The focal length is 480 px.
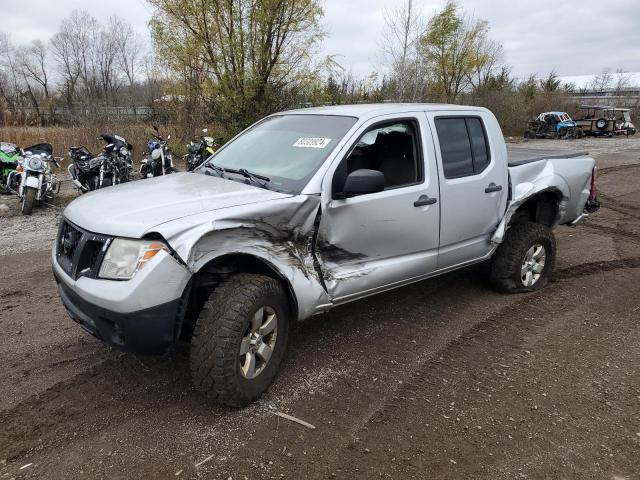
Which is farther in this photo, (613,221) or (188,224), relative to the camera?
(613,221)

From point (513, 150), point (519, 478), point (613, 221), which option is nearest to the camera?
point (519, 478)

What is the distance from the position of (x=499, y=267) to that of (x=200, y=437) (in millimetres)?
3227

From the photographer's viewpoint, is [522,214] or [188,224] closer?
[188,224]

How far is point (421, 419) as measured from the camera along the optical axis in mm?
2814

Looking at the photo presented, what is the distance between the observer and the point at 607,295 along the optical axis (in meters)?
4.72

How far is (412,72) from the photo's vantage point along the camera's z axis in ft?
70.9

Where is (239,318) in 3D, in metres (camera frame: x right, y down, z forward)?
(-0.45, 0.44, 2.68)

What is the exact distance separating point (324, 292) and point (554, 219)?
3150 mm

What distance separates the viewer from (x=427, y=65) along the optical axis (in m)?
26.1

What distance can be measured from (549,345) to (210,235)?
9.07 feet

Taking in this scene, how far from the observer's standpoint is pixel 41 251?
239 inches

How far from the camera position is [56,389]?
10.0 ft

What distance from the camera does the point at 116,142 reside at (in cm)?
894

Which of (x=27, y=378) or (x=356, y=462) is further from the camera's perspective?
(x=27, y=378)

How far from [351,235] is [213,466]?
1640 mm

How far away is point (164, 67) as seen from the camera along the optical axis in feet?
46.7

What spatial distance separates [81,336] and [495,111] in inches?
1206

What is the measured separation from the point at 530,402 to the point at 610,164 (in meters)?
15.9

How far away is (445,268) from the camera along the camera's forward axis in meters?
4.05

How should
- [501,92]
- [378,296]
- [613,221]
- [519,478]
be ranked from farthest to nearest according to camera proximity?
[501,92]
[613,221]
[378,296]
[519,478]

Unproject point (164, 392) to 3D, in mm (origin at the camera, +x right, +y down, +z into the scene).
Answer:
(-997, 978, 3053)

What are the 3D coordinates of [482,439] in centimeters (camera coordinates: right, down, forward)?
(90, 111, 264)
